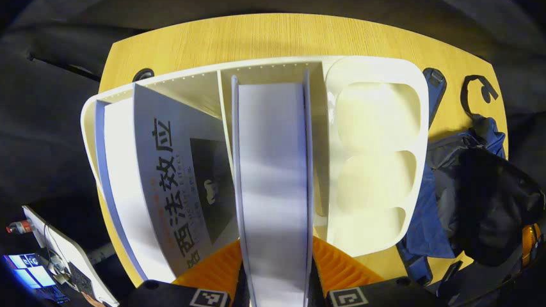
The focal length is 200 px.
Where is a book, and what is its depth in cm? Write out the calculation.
Position in the image: (274, 189)
Edge pixels: (235, 198), (312, 195)
Span in pixels = √((312 − 235)² + (198 − 195)²) = 77 px
True span ≈ 3.9 cm
Distance = focal length × true span / span in pixels = 200 × 3.9 / 77 = 10.1 cm
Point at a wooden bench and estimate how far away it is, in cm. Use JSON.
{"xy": [282, 36], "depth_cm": 32.1}
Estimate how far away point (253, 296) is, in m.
0.099
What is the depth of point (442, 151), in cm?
26.5
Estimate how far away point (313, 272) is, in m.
0.091
